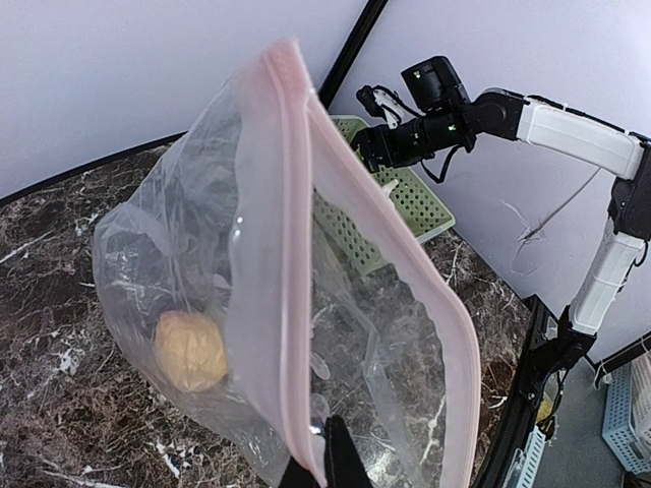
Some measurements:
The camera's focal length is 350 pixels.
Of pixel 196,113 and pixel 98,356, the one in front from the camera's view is pixel 98,356.
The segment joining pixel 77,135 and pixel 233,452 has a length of 46 cm.
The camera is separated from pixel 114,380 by 29 cm.
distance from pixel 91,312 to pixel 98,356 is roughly 5 cm
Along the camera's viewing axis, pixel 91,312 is 32 cm out.
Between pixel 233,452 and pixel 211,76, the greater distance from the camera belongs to pixel 211,76.
